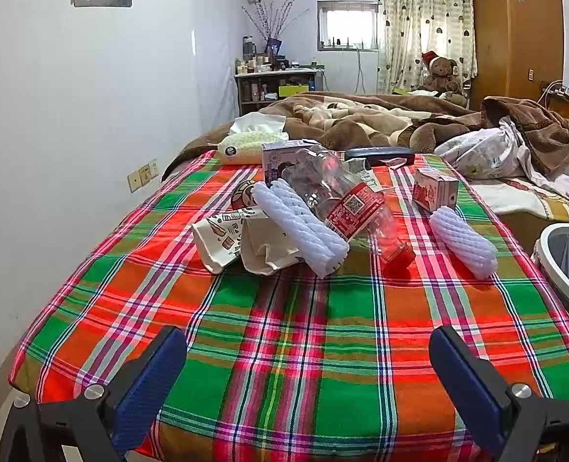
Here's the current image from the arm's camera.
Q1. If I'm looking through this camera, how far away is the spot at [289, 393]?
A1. 18.0 cm

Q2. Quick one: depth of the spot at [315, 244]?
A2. 23.8 cm

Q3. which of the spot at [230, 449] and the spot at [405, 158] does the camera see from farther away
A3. the spot at [405, 158]

